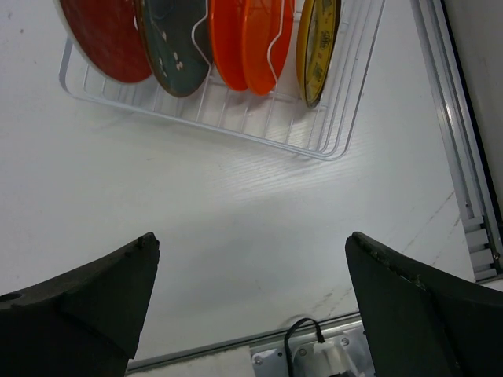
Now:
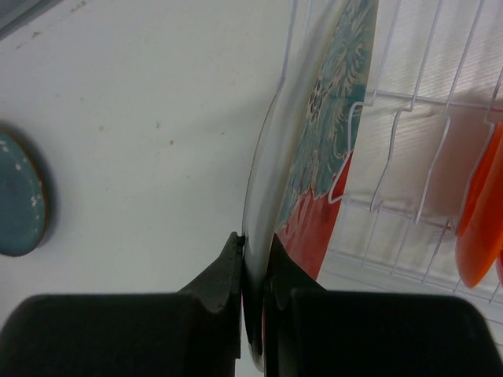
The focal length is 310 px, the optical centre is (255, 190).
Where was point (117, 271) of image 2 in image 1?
out of view
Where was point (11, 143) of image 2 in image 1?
out of view
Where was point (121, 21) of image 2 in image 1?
out of view
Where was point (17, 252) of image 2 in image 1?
out of view
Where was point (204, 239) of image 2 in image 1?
[47, 120]
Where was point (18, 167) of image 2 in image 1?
out of view
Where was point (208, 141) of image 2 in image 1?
[58, 31]
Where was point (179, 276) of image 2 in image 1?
[16, 162]
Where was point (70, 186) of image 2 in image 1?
out of view
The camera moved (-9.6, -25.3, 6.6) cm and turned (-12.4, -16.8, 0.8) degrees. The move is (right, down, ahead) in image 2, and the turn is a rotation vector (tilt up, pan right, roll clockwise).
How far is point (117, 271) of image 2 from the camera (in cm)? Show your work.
In image 1: out of view, so can't triangulate
Estimated depth ≈ 45.5 cm
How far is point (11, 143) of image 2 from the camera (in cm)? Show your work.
In image 1: out of view, so can't triangulate
Estimated depth ≈ 43.9 cm
